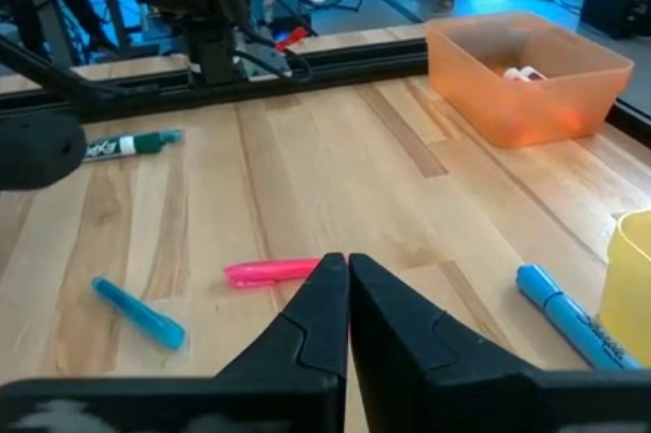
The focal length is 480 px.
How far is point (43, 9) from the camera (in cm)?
134.5
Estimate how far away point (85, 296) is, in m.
0.311
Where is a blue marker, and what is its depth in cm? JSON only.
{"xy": [569, 318], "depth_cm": 25.9}
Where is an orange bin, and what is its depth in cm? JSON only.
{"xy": [524, 113], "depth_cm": 40.8}
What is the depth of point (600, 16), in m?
2.933
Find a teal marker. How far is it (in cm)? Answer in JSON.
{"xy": [128, 144], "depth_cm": 44.8}
